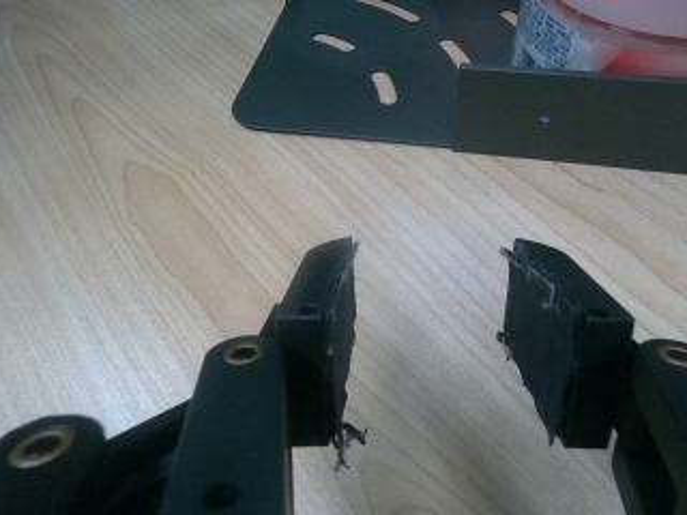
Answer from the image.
direct distance the spot at pixel (x=595, y=443)–the tabletop near (x=93, y=215) - 19.2 cm.
the tabletop near (x=93, y=215) camera distance - 19.5 cm.
closer one (the spot at pixel (x=439, y=355), the spot at pixel (x=597, y=344)) - The spot at pixel (x=597, y=344).
the spot at pixel (x=595, y=443)/the spot at pixel (x=237, y=194) farther from lens - The spot at pixel (x=237, y=194).
straight-line distance the spot at pixel (x=237, y=194) to the spot at pixel (x=451, y=288) - 9.3 cm.
the spot at pixel (x=451, y=288) observed depth - 15.6 cm.
